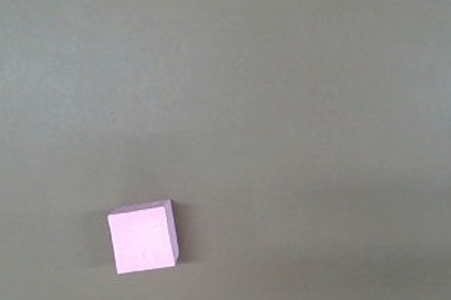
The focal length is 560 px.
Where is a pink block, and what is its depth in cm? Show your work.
Location: (142, 229)
Opposite edges: (139, 205), (148, 268)
Size in the image = sqrt((148 - 139)**2 + (268 - 205)**2) = 64 px
Actual size ~ 6.5 cm
Depth = focal length * actual size / size in the image = 560 * 6.5 / 64 = 56.9 cm
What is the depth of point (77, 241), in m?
0.629
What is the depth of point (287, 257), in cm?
63.5
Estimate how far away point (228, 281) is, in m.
0.637
